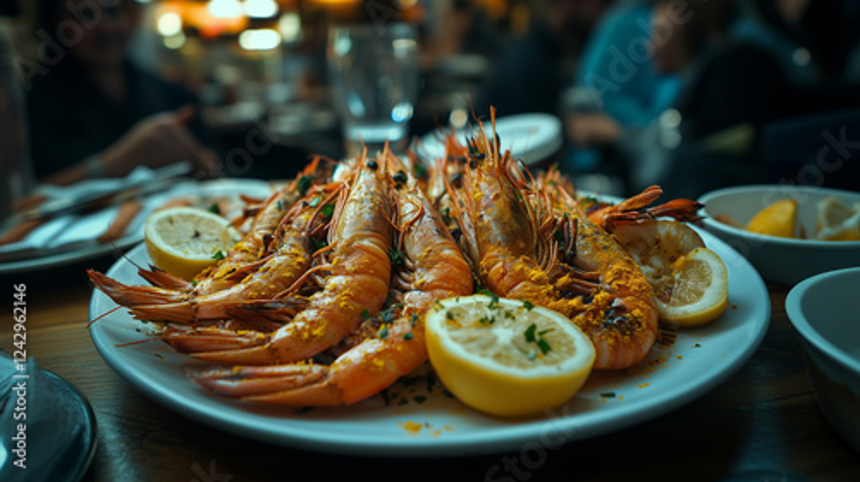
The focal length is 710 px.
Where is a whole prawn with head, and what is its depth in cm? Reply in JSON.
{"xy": [384, 333], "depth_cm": 31.6}
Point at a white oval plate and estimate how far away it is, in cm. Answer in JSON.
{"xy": [436, 407], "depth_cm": 29.6}
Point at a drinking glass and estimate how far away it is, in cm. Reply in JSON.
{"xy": [374, 83], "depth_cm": 70.0}
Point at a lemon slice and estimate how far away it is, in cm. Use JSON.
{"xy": [506, 353], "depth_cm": 28.1}
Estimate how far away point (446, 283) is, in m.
0.362
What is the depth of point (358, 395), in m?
0.295
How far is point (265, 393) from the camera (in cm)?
29.0
